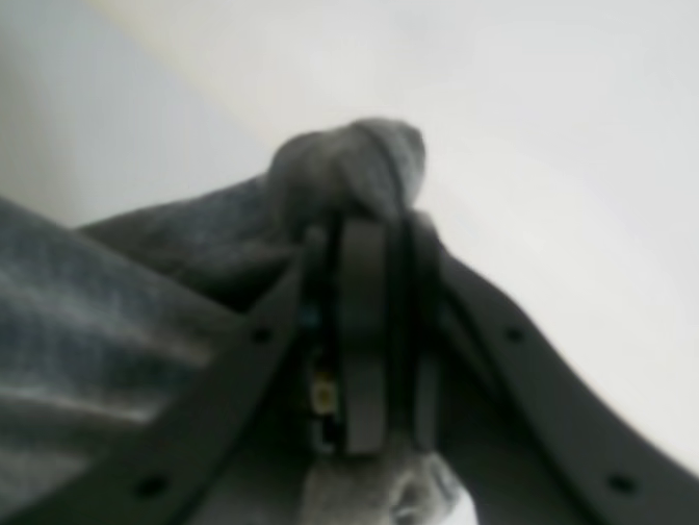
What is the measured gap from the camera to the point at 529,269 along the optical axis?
569mm

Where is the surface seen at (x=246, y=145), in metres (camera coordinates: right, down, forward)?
(-0.094, -0.108, 0.540)

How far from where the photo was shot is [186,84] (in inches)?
21.60

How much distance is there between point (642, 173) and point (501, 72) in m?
0.150

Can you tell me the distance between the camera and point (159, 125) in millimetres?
513

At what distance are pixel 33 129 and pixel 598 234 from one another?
0.489 meters

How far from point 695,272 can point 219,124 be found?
457mm

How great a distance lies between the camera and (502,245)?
571 mm

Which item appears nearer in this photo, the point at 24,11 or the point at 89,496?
the point at 89,496

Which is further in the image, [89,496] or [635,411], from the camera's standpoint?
[635,411]

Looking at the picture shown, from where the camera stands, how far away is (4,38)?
49.6cm

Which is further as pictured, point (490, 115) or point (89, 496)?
point (490, 115)

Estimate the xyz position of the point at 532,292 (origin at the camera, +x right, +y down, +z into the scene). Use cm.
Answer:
(19.0, 3.1, 57.8)

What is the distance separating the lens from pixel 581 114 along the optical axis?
48.0 cm

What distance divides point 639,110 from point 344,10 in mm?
283

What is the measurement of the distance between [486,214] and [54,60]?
0.407 metres

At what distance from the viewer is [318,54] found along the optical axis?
0.585 meters

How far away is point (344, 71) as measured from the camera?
57.9 centimetres

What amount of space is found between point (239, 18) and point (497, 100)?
0.282 m

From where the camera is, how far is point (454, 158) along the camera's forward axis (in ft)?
1.827

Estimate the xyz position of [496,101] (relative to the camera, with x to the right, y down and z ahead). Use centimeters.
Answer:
(13.4, -14.5, 51.3)
